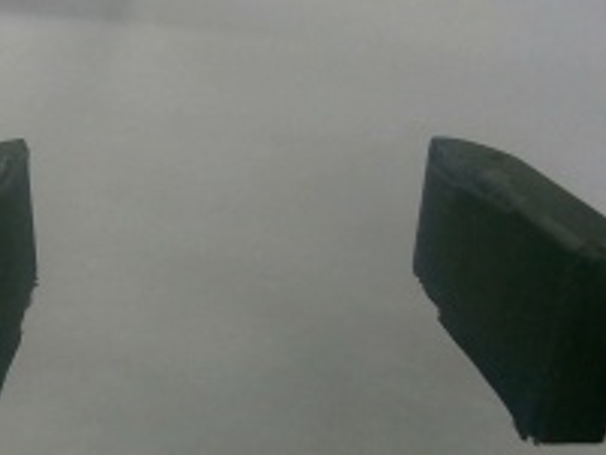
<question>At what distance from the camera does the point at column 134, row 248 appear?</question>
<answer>13.8 centimeters</answer>
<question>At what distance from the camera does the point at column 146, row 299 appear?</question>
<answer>13.4 centimeters</answer>
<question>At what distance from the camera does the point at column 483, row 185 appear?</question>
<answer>9.0 centimeters</answer>
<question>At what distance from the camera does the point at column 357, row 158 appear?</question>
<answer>15.4 centimeters</answer>
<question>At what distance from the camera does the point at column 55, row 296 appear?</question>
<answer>13.2 centimeters</answer>
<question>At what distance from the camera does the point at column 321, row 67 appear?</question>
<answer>16.5 centimeters</answer>
